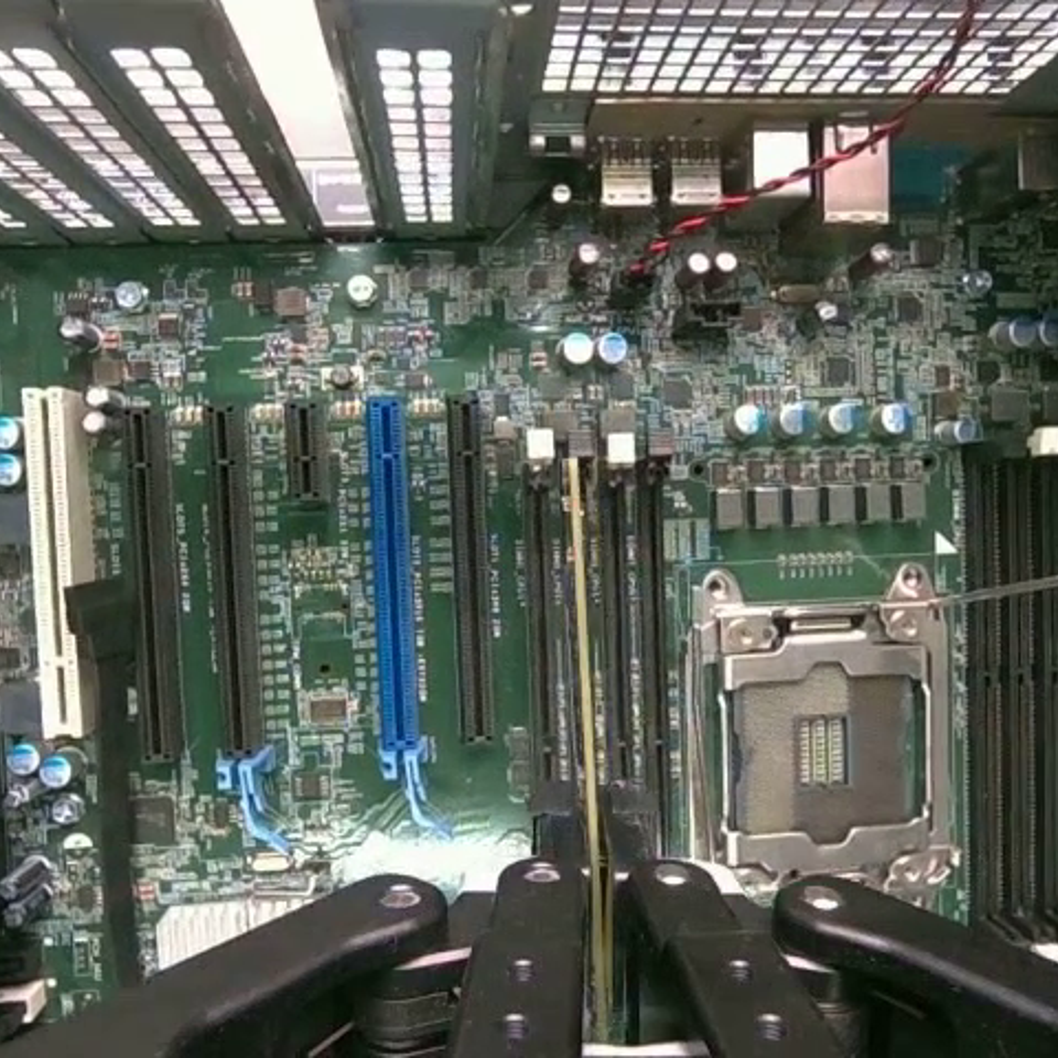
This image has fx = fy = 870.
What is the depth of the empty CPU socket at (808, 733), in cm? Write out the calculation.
True span ≈ 6.7 cm
Opposite edges: (724, 733), (948, 733)
Span in the image = 948 − 724 = 224 px
Distance from the camera = focal length × true span ÷ span in the image = 870 × 6.7 ÷ 224 = 26.0 cm
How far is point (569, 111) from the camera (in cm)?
20.2
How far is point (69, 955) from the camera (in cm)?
23.0
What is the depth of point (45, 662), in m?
0.212
